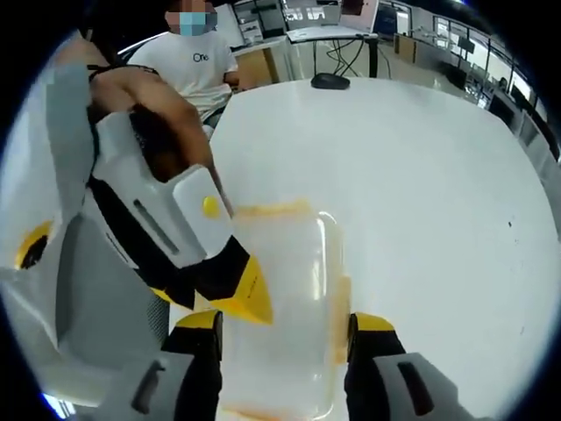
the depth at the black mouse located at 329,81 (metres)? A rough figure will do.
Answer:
roughly 0.35 m
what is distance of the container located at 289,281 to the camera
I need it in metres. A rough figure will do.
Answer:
roughly 0.20 m
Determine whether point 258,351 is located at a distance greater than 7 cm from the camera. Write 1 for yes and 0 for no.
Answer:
1
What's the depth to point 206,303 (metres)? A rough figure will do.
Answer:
roughly 0.20 m
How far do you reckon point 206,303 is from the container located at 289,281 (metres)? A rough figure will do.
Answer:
roughly 0.11 m
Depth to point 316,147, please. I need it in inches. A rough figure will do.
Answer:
roughly 11 in
